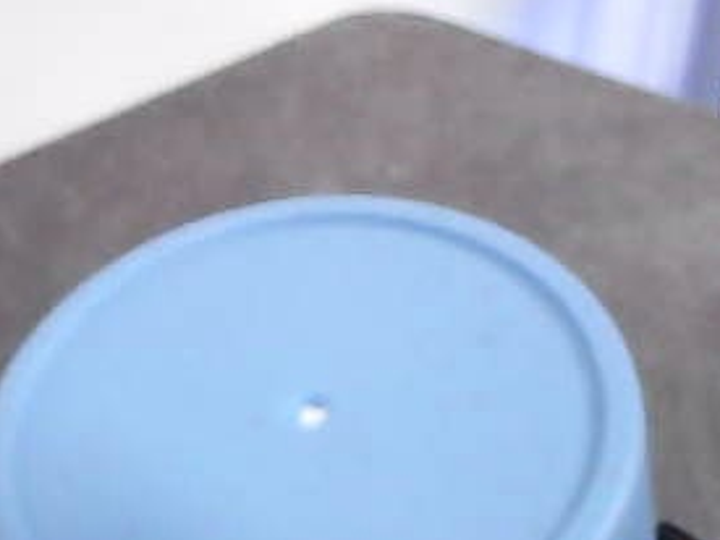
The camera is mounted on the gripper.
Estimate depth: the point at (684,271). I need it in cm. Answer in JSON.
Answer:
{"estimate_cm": 59.2}
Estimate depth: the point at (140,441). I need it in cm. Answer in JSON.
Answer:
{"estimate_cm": 9.4}
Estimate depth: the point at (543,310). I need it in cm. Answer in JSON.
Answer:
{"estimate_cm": 10.0}
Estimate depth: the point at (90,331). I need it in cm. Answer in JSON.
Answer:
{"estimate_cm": 10.3}
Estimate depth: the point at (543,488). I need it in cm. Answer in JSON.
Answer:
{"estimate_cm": 8.8}
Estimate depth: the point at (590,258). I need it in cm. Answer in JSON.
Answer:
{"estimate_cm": 59.9}
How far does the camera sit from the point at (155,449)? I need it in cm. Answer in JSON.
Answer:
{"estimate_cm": 9.3}
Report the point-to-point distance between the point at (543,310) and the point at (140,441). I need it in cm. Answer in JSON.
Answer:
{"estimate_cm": 3.5}
